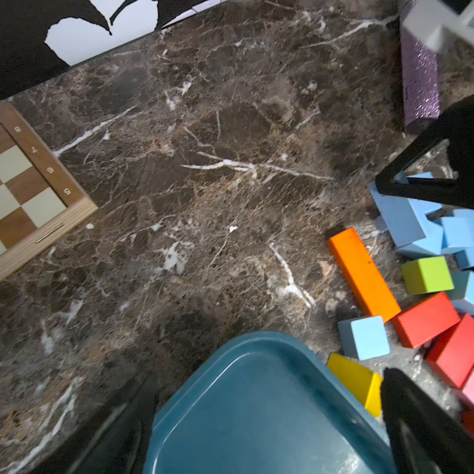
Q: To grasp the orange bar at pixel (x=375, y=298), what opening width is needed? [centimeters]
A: 3.3 cm
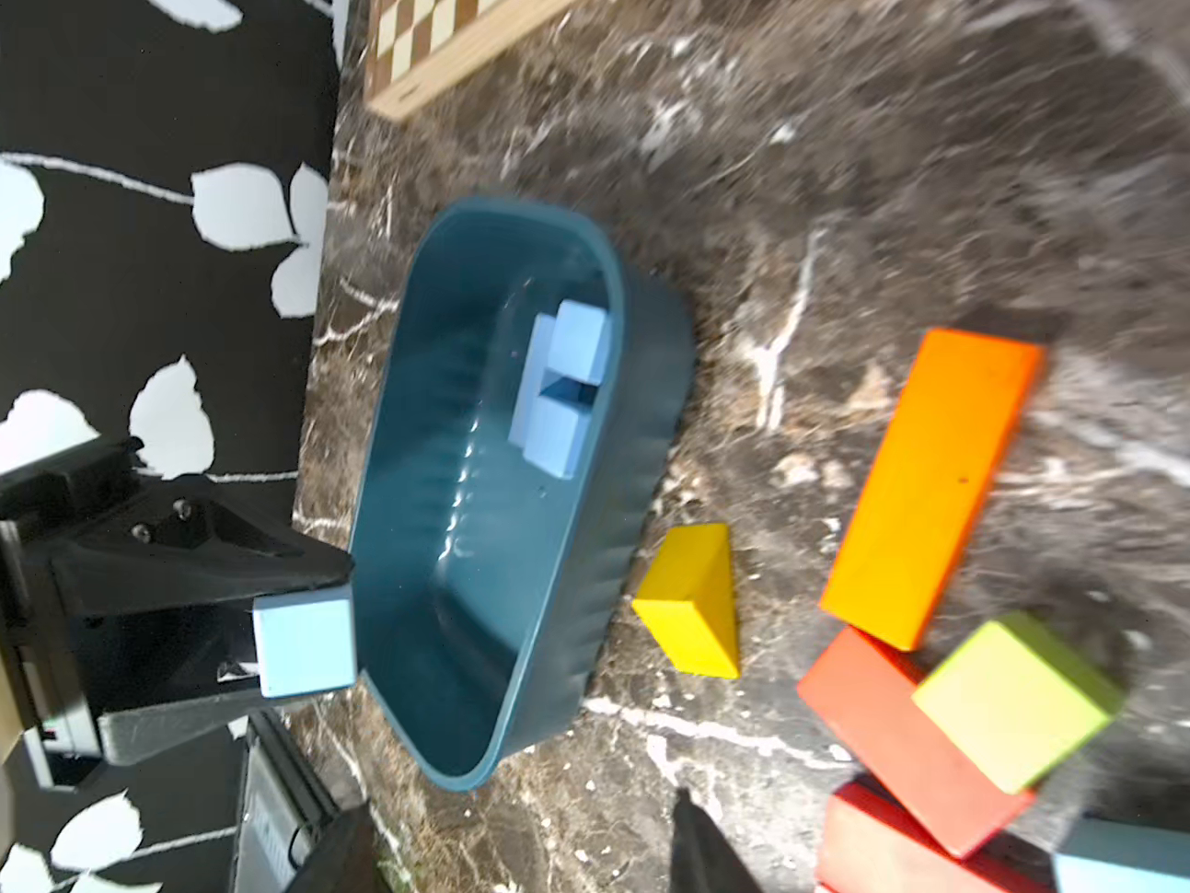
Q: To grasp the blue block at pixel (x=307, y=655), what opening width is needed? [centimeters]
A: 3.0 cm
